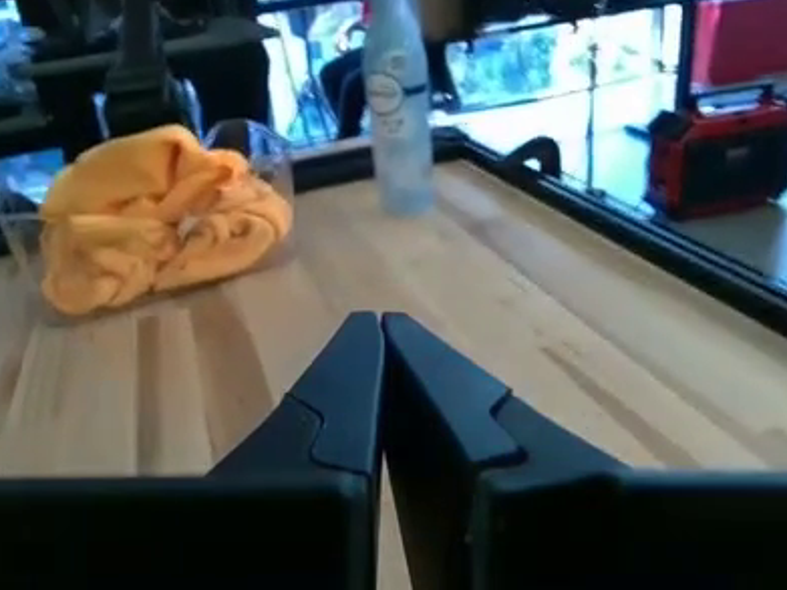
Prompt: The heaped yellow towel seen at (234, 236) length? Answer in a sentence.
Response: The true length of the heaped yellow towel seen at (234, 236), not its pixel size, is 11.4 cm.

